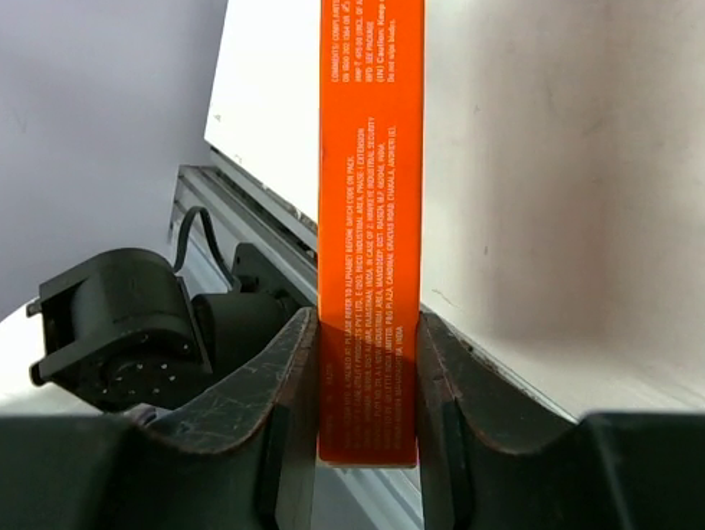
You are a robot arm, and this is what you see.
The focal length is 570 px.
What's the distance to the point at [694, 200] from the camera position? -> around 18.0 centimetres
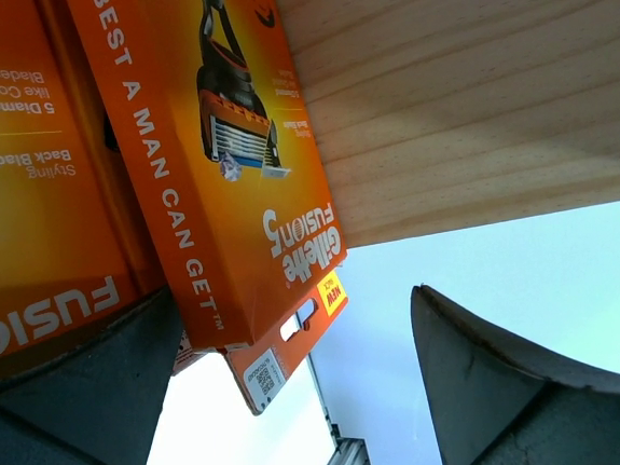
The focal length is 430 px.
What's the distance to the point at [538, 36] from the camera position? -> around 15.3 centimetres
